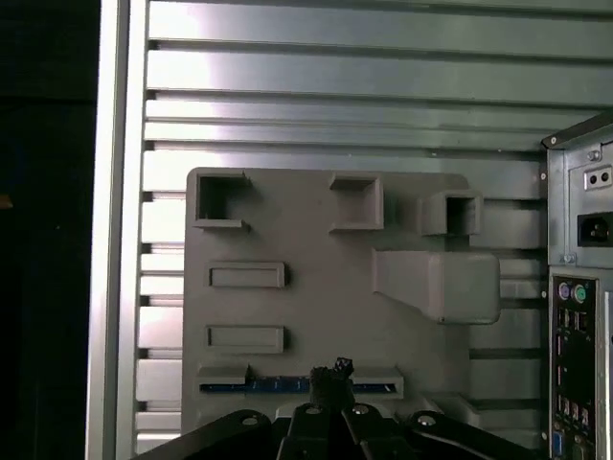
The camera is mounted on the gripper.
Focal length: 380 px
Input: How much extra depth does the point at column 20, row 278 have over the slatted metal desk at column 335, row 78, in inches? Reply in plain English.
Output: Close to 28.8 in.
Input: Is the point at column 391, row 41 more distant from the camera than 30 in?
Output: no
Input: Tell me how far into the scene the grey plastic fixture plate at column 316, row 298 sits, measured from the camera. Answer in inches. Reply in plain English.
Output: Estimated at 11.2 in.
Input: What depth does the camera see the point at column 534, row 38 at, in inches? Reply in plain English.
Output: Close to 12.1 in.
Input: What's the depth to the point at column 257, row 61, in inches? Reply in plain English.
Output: Roughly 11.6 in from the viewpoint.
